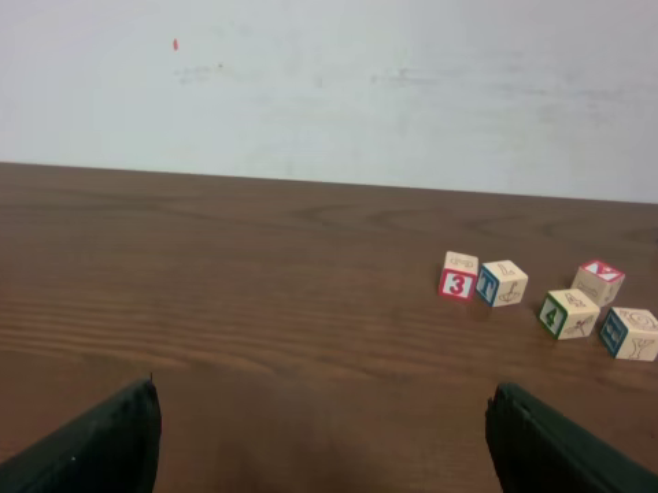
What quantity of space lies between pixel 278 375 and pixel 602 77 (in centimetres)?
53.2

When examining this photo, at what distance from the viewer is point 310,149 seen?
0.61 meters

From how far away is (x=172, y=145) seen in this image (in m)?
0.61

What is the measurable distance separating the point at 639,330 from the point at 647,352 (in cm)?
2.4

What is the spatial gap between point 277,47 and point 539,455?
1.823 ft

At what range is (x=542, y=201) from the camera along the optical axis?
1.993 ft

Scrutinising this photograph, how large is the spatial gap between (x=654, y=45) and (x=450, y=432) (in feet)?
1.75

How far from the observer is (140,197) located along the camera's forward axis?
1.839 ft

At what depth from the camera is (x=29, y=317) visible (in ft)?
1.17

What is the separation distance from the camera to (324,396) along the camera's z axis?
30.2 centimetres

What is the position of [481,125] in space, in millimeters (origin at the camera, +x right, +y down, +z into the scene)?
(199, -158, 582)

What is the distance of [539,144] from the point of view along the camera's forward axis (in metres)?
0.59

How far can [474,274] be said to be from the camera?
0.40m

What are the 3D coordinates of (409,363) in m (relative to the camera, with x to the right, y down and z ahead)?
(0.060, 0.088, 0.335)

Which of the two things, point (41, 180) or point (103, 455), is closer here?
point (103, 455)

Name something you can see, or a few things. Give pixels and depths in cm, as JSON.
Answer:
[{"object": "white wall", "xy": [322, 82], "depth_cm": 56.3}, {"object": "red-faced cube", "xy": [601, 281], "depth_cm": 39.8}]

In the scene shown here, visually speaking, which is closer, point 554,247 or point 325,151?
point 554,247

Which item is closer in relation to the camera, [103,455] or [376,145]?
[103,455]
